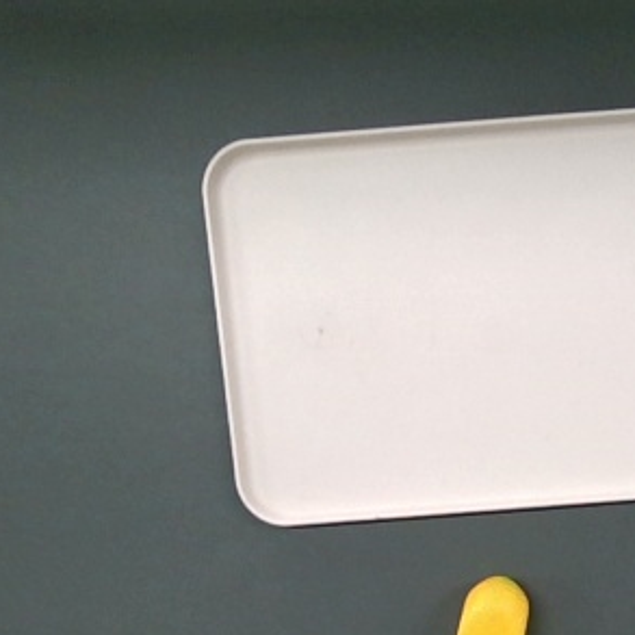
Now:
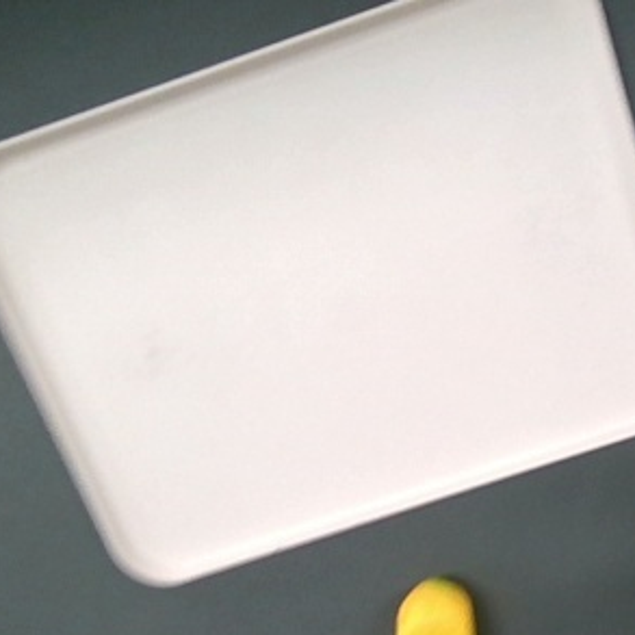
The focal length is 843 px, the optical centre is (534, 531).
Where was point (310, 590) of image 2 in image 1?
[395, 561]
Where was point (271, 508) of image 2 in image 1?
[383, 482]
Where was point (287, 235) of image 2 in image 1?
[461, 265]
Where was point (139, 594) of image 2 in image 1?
[247, 529]
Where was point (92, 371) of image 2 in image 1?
[270, 332]
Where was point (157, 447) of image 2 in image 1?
[303, 407]
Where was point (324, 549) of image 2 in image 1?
[416, 528]
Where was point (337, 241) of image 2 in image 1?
[500, 279]
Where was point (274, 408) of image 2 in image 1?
[409, 399]
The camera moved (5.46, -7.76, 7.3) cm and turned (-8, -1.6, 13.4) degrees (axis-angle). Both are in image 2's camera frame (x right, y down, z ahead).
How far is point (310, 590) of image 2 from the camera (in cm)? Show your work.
In image 1: (395, 561)
Lens distortion: small
Without the rotation = (395, 561) rotated by (8, 1.6, -13.4) degrees = (416, 473)
Parallax in y = 473 - 590 = -117 px
Pixels from centre = 473 - 531 = -58 px
Depth = (focal length * move down - pixels from centre * move ahead) / parallax = (843 * (-7.76) - (-58) * 7.3) / (-117) = (-6541.68 - (-423.4)) / (-117) = -6118.28 / (-117) = 52.3 cm
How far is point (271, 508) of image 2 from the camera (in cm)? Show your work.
In image 1: (383, 482)
Lens distortion: small
Without the rotation = (383, 482) rotated by (8, 1.6, -13.4) degrees = (384, 398)
Parallax in x = 384 - 271 = 113 px
Pixels from centre = 384 - 534 = -150 px
Depth = (focal length * move right - pixels from centre * move ahead) / parallax = (843 * 5.46 - (-150) * 7.3) / 113 = (4602.78 - (-1095)) / 113 = 5697.78 / 113 = 50.4 cm
